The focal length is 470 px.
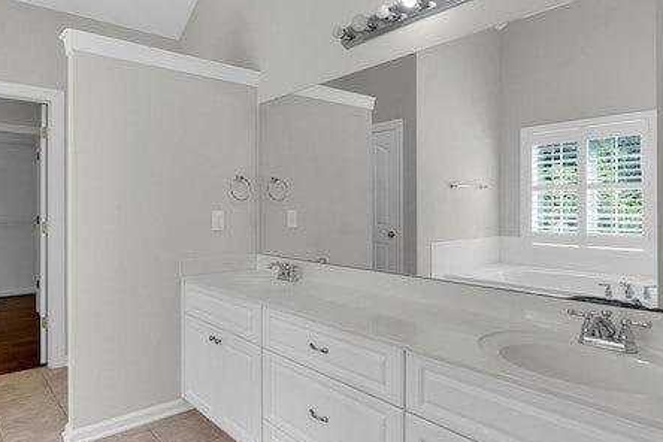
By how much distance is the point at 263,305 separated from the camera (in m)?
1.98

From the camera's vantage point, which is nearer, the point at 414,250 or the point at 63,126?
the point at 414,250

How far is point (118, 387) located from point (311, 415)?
1.31 m

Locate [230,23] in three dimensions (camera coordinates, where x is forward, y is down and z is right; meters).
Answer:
(3.16, -1.36, -0.69)

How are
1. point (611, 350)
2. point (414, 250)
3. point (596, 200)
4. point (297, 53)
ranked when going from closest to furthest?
point (611, 350) → point (596, 200) → point (414, 250) → point (297, 53)

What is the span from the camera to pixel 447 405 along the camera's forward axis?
1273 mm

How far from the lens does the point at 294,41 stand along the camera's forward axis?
2.61 m

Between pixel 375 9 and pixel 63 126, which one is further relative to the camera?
pixel 63 126

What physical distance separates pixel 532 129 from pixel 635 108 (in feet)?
1.08

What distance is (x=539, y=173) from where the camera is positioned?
66.1 inches

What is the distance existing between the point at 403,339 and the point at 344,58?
1460 mm

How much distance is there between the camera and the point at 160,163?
101 inches

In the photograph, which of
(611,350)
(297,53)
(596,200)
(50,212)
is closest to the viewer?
(611,350)

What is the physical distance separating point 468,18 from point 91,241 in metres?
2.03

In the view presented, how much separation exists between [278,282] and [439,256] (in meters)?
1.00

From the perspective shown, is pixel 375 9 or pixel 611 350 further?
pixel 375 9

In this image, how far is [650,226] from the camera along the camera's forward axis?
1.41 m

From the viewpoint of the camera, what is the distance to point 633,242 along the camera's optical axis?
145 centimetres

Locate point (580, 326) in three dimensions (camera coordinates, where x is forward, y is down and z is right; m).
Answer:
(1.50, 0.33, 0.78)

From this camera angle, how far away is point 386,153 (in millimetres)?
2150

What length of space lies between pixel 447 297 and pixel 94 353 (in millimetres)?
1799

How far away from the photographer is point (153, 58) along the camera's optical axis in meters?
2.50

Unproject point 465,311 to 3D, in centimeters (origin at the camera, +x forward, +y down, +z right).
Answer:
(179, 34, 50)
